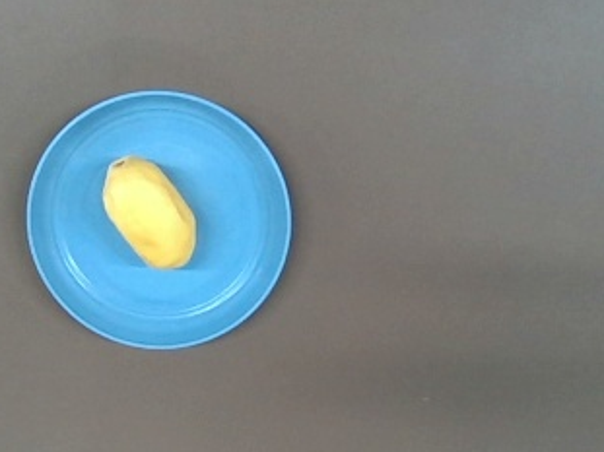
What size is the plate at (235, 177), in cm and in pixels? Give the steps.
True size ≈ 19.9 cm
Edges: (28, 220), (292, 220)
Size in the image = 292 − 28 = 264 px
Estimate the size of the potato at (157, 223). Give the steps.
True size ≈ 8.9 cm
Edges: (113, 163), (186, 263)
Size in the image = √((186 − 113)² + (263 − 163)²) = 124 px
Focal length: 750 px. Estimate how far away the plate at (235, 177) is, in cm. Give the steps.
Distance = focal length × true size ÷ size in the image = 750 × 19.9 ÷ 264 = 56.5 cm
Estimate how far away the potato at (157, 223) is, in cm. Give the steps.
Distance = focal length × true size ÷ size in the image = 750 × 8.9 ÷ 124 = 53.8 cm
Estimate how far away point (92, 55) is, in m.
0.56
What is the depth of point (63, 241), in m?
0.58
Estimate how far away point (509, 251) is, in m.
0.58
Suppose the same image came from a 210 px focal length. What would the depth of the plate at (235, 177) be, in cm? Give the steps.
Distance = focal length × true size ÷ size in the image = 210 × 19.9 ÷ 264 = 15.8 cm
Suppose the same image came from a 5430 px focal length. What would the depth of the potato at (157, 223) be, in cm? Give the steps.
Distance = focal length × true size ÷ size in the image = 5430 × 8.9 ÷ 124 = 389.7 cm
